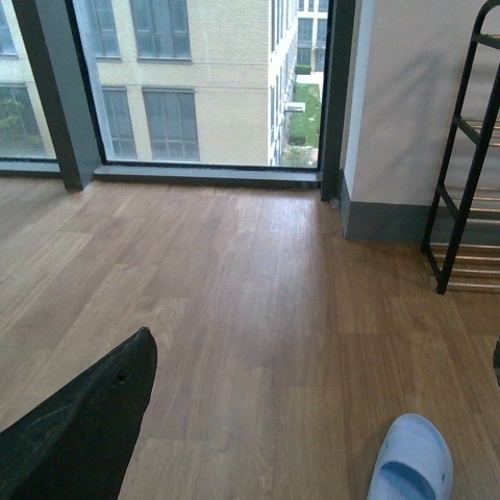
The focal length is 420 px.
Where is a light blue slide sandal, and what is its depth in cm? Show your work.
Pixel: (415, 464)
Edges: (378, 456), (450, 456)
Size in pixels = 450 - 378 = 72 px
Real size ≈ 9.7 cm
Distance = focal length × real size / size in pixels = 420 × 9.7 / 72 = 56.6 cm
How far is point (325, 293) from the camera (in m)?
0.92
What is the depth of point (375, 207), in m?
1.09
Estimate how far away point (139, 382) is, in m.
0.09
